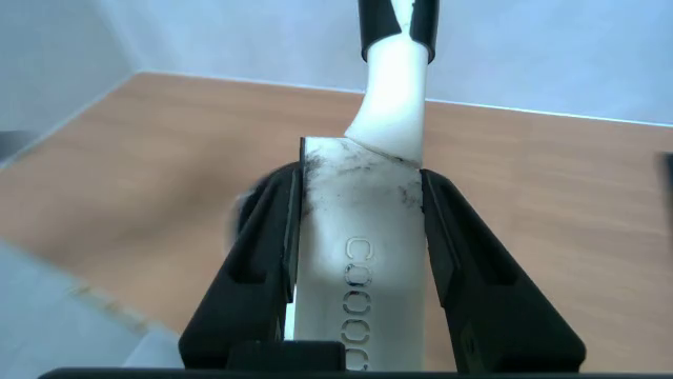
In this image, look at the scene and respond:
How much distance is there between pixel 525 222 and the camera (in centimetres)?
48.6

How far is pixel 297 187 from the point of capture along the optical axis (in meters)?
0.12

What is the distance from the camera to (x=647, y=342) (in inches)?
14.25

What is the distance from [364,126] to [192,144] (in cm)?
74.3

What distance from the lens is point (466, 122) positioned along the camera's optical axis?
64.8cm

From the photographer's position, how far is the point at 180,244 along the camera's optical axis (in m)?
0.58

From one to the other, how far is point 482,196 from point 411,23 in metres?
0.45

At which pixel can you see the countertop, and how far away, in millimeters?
(569, 200), 498 millimeters

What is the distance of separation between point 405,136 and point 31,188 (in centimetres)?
101.3

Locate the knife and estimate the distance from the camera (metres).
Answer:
(391, 100), 0.128 metres

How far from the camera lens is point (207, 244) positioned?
0.57 metres

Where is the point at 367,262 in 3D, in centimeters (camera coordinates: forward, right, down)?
(11.4, 1.1, 2.4)

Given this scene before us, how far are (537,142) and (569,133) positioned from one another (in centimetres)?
5.5

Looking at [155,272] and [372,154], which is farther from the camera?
[155,272]

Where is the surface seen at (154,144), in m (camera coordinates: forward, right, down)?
(0.819, -0.432, -0.107)

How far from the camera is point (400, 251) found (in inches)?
4.56

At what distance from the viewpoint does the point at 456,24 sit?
579 mm

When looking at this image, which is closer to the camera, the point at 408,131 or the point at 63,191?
the point at 408,131

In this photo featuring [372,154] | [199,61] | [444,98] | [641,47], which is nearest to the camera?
[372,154]
